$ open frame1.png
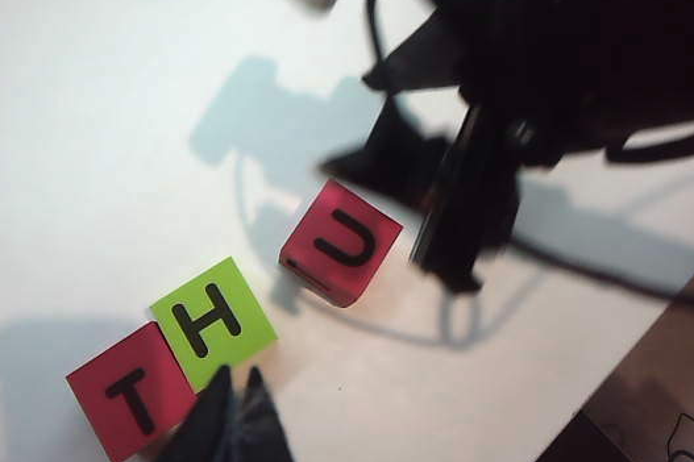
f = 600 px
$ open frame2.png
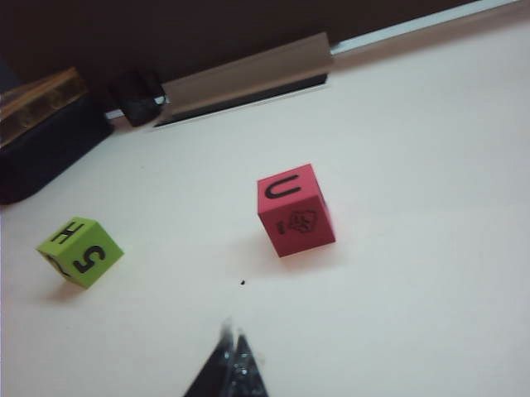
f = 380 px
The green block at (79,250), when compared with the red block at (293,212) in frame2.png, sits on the left.
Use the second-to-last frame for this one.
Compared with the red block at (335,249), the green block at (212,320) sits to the left in the photo.
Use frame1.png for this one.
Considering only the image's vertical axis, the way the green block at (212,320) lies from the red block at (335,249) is down.
